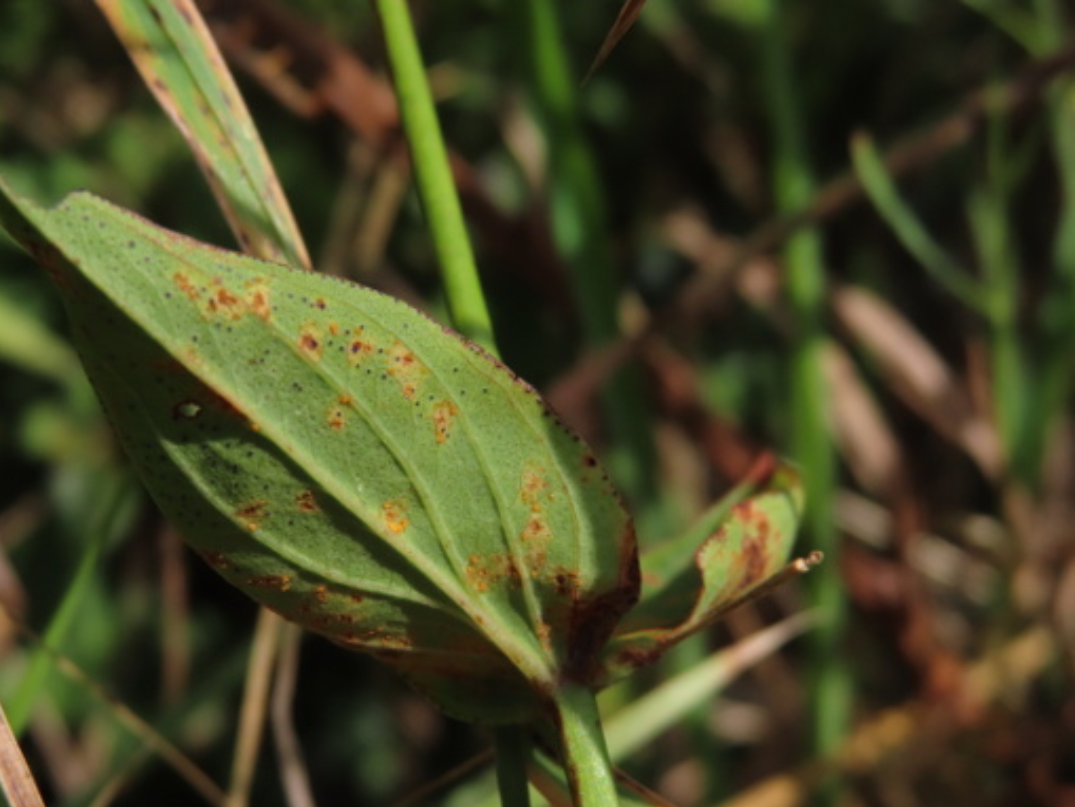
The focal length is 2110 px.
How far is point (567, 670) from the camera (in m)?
0.104
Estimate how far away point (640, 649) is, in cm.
10.5
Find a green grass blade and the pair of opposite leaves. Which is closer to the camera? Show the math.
Green grass blade: pixel (911, 224), depth ≈ 17.4 cm
Pair of opposite leaves: pixel (355, 463), depth ≈ 9.8 cm
Comparison: 9.8 < 17.4
Closer: pair of opposite leaves
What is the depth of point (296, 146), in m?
0.206
